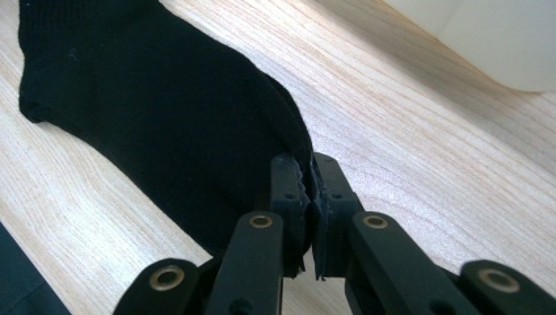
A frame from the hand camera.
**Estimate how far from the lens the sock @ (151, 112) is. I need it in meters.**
0.146

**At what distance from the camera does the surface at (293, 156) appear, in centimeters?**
11.2

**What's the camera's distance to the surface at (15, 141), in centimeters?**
16.0

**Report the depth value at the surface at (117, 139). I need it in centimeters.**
14.5

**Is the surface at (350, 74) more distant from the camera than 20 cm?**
No

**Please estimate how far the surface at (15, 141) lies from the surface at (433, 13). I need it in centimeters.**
22.8

